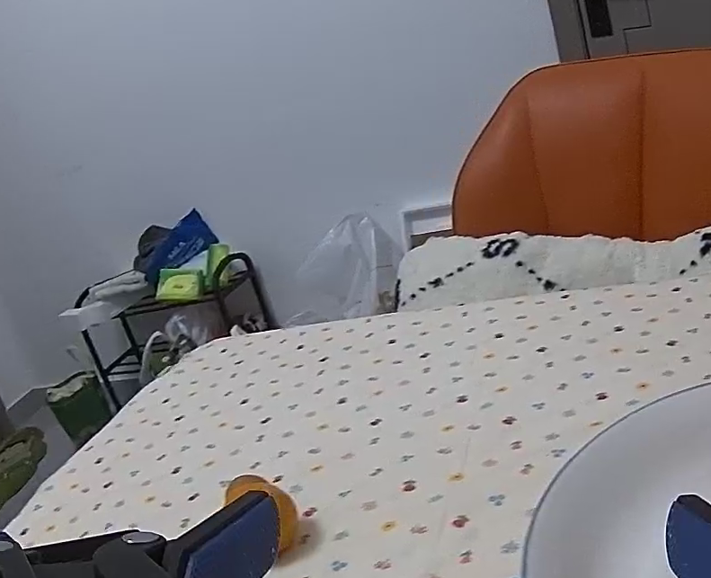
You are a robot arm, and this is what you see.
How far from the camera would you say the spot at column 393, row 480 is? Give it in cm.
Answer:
35.5 cm
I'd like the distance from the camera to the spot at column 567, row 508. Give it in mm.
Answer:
243 mm
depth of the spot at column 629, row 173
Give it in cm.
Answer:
79.2 cm
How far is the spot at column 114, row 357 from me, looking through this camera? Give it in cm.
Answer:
230.1 cm
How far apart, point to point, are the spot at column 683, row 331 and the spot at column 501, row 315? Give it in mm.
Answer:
149 mm
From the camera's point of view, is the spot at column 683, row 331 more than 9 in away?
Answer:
Yep
